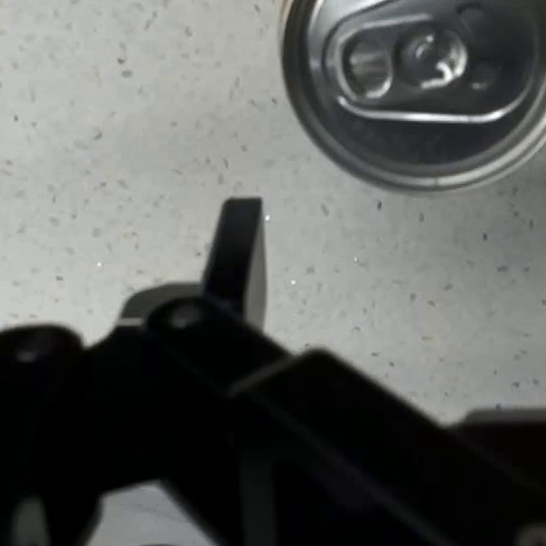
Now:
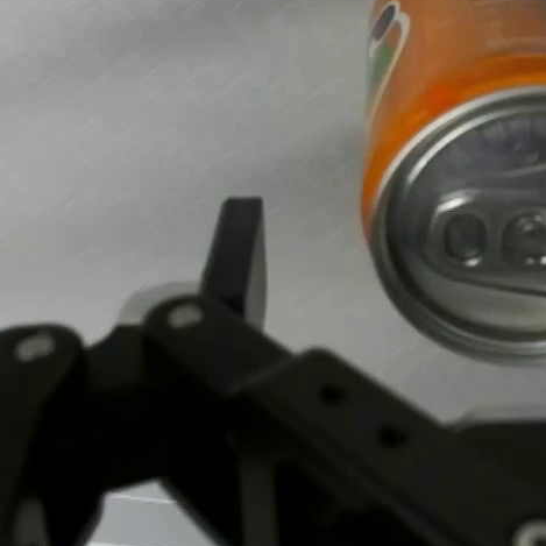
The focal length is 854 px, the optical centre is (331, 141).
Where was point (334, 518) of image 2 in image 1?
on the gripper
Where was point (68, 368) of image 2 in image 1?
on the gripper
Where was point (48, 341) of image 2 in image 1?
on the gripper
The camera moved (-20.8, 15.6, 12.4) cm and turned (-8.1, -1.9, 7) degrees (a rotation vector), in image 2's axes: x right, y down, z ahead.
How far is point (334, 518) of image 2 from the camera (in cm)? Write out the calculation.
Same point in image 1: it moves with the camera, so can't triangulate
Estimated depth ≈ 8.5 cm
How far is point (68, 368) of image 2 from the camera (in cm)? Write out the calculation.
Same point in image 1: it moves with the camera, so can't triangulate
Estimated depth ≈ 10.4 cm
